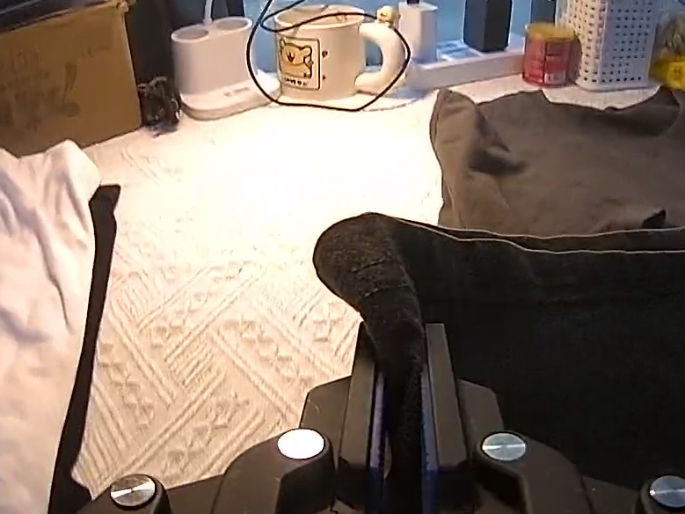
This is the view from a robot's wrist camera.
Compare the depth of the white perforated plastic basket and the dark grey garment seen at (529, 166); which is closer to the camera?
the dark grey garment
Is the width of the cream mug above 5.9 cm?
yes
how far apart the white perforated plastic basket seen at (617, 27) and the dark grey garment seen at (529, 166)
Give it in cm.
approx. 23.5 cm
